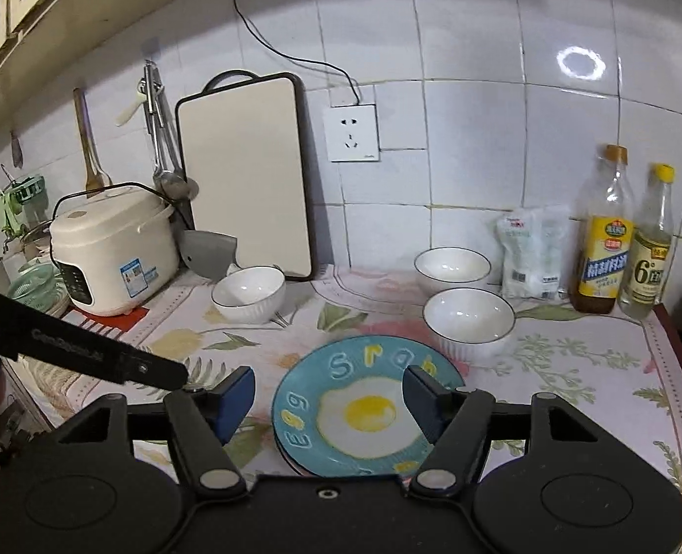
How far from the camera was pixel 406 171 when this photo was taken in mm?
563

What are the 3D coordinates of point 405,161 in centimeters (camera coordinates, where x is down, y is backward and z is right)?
(-18.3, -55.6, 10.3)

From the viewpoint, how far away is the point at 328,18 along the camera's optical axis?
0.470m

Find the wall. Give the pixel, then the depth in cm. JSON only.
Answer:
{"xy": [468, 225], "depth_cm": 57.1}

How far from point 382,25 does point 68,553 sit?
60.0 cm

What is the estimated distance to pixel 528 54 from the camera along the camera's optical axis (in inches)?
15.76

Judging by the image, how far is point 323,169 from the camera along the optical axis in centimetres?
61.1

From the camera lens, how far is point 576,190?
0.470 meters

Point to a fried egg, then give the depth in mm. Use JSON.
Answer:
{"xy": [367, 413], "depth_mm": 373}

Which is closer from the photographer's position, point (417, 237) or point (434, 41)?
point (434, 41)

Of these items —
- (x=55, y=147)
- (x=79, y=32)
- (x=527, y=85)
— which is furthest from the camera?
(x=55, y=147)

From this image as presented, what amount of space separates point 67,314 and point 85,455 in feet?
2.719

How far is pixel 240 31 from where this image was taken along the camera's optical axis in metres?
0.519

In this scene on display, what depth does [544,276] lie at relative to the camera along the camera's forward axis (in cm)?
50.8

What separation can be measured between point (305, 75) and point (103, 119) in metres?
0.564

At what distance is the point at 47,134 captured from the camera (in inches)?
32.23

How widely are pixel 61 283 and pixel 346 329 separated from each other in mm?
710

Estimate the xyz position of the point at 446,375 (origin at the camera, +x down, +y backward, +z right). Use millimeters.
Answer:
(105, -375, 114)

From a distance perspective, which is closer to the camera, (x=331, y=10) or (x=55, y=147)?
(x=331, y=10)
